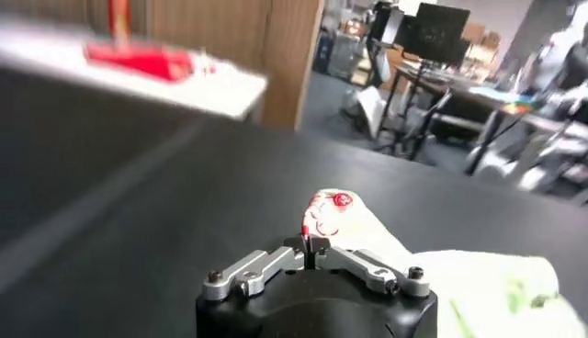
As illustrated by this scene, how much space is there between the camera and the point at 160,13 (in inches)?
47.46

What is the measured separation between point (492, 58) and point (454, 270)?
24.190 ft

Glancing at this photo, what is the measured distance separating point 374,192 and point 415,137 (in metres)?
2.011

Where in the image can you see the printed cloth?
(354, 225)

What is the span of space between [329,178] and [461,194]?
0.239 metres

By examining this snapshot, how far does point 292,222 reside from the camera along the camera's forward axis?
345 millimetres

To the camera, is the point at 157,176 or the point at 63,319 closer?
the point at 63,319

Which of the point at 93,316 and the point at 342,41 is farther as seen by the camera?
the point at 342,41

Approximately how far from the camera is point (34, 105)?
1.516 ft

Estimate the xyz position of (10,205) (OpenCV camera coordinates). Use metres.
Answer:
(-0.260, 0.032, 0.274)

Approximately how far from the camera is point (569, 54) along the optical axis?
2.202m

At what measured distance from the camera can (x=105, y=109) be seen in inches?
19.81

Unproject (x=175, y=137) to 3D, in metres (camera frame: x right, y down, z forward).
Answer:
(-0.186, -0.050, 0.467)

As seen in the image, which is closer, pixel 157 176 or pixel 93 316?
pixel 93 316

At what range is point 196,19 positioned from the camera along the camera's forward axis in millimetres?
1237

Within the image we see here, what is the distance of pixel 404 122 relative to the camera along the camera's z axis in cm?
219.5

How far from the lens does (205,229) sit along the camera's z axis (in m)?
0.304

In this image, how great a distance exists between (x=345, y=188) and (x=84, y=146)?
35.7cm
